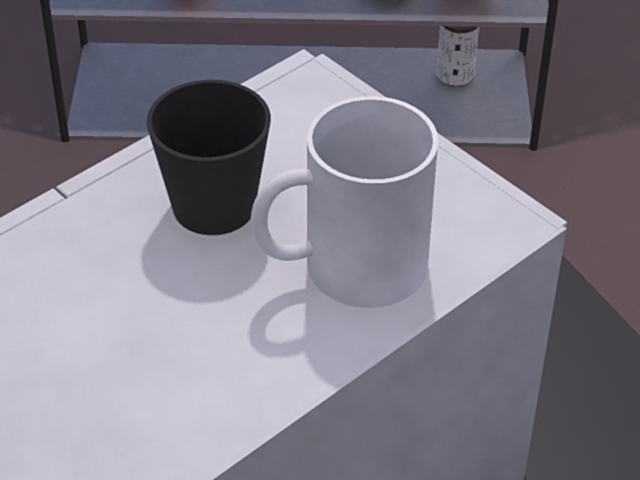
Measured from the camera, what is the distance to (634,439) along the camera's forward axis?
1.216 metres

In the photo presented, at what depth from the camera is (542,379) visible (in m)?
1.259

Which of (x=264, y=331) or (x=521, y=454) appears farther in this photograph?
(x=521, y=454)

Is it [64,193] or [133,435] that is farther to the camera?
[64,193]

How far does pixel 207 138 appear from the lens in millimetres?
1001

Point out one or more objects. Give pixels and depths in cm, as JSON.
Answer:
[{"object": "cup", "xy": [210, 132], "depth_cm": 99.9}]

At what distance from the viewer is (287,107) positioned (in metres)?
1.077

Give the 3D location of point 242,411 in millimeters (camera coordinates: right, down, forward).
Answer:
(-45, 100, 885)

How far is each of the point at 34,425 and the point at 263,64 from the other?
186.2 cm

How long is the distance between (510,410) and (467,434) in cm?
4.7

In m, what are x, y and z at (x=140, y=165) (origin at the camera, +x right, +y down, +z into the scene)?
(-0.122, -0.050, 1.033)

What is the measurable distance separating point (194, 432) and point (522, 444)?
355 mm

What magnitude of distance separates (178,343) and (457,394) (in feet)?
0.671

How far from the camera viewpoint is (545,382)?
125.7 cm

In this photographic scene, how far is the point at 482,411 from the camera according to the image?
1.060 metres

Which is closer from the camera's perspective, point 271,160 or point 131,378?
point 131,378

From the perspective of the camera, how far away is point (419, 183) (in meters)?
0.883

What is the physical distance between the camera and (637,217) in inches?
95.90
